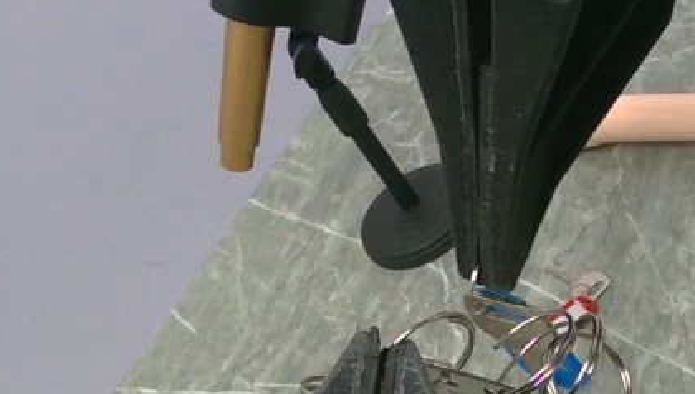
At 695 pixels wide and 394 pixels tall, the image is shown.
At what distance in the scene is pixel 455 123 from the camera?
0.143 meters

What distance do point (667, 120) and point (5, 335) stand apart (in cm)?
56.5

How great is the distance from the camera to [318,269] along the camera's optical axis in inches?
25.62

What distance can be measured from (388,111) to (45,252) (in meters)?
0.362

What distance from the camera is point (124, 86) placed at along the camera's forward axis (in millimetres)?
714

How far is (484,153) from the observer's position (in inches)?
5.63

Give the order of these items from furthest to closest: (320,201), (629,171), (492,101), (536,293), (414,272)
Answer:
(320,201), (414,272), (629,171), (536,293), (492,101)

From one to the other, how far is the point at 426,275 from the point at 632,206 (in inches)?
6.58

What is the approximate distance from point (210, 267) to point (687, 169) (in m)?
0.473

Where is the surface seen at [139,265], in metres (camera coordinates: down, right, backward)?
(0.069, -0.202, -0.722)

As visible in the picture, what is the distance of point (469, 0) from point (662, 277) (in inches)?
14.65

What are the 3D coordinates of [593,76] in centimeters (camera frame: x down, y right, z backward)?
(-2.7, 5.6, -16.2)

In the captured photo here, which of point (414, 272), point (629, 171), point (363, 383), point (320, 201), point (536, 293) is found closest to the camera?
point (363, 383)

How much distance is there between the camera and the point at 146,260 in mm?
726

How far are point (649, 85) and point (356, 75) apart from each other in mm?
389

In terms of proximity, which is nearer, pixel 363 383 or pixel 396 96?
pixel 363 383

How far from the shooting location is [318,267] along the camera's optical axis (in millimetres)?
653

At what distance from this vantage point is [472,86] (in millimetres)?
136

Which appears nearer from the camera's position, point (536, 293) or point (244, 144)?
point (536, 293)

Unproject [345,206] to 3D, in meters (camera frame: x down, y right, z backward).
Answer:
(0.010, -0.001, -0.698)

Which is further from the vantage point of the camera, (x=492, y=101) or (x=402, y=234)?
(x=402, y=234)

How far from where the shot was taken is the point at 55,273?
0.663 metres

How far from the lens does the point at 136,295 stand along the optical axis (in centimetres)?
71.7
